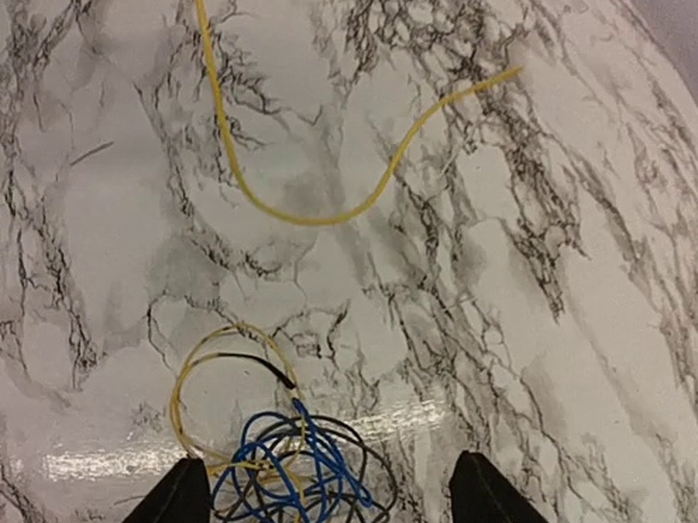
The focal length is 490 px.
What's the camera's distance to the point at (27, 498)?
Answer:
17.6 centimeters
How far away does the point at (319, 110) sit from the point where this was shot?
Answer:
29.2 centimeters
What is the true 3D distance from the point at (688, 446) to the point at (319, 110)?
Answer:
34.7 centimeters
Give me the depth of the point at (308, 443).
Answer:
22.1 centimeters
How much farther from the viewer is the point at (615, 31) than the point at (447, 28)?
Answer:
8.1 centimeters
I want to know how far the point at (688, 446) is from the camera.
Answer:
27.4 centimeters
Is the point at (58, 160) more than 50 centimeters from where the picture was taken?
Answer:
nope
